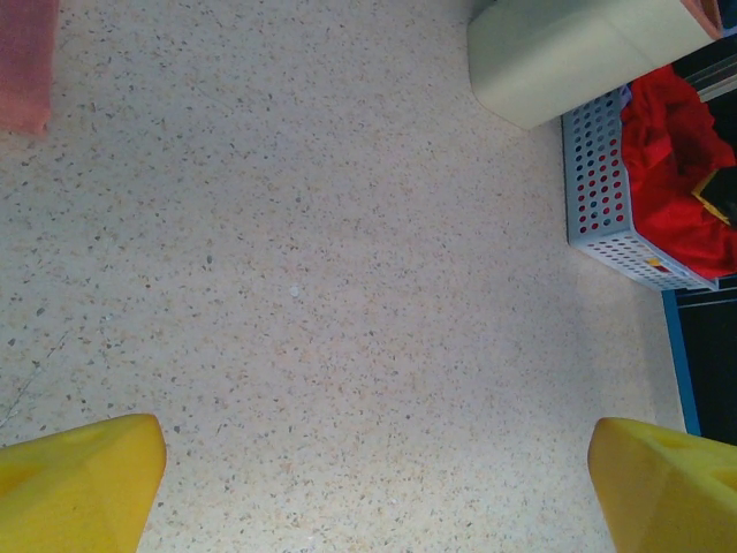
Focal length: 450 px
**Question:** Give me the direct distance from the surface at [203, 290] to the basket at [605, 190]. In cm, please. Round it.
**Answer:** ~48 cm

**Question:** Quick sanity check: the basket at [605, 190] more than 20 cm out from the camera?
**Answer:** Yes

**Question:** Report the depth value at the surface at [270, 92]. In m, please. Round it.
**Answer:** ~0.35 m

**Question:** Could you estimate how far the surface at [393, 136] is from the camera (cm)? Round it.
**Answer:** ~42 cm

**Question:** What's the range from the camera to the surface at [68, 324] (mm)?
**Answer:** ~239 mm

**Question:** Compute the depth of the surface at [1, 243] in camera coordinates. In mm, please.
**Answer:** ~229 mm

